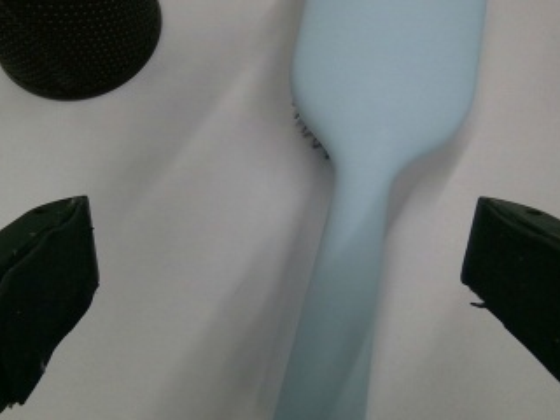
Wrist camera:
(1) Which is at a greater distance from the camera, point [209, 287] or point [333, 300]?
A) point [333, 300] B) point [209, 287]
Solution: B
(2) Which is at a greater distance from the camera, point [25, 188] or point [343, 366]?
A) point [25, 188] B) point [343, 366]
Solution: A
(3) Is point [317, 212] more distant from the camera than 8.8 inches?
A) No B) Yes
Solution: A
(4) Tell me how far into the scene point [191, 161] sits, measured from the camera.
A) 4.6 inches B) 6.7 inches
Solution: B
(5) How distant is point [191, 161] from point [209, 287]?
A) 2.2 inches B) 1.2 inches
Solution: A
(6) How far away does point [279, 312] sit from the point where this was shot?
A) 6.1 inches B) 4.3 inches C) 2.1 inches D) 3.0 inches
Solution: A
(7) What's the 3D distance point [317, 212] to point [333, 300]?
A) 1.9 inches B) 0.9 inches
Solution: A
